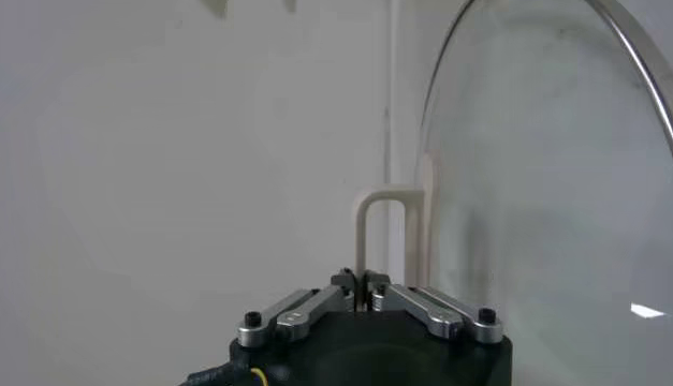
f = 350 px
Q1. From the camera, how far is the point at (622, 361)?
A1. I'd estimate 12.0 centimeters.

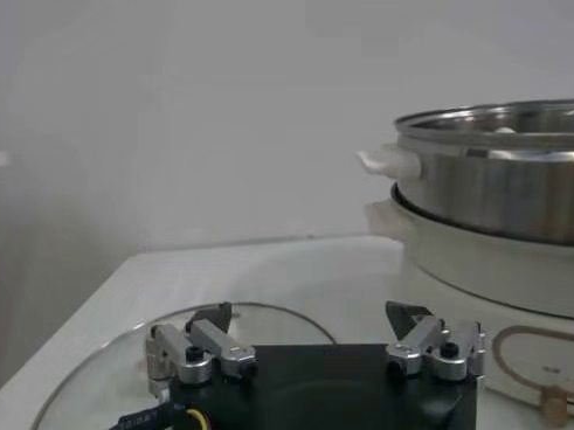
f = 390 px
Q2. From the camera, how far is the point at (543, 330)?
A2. I'd estimate 27.4 centimeters.

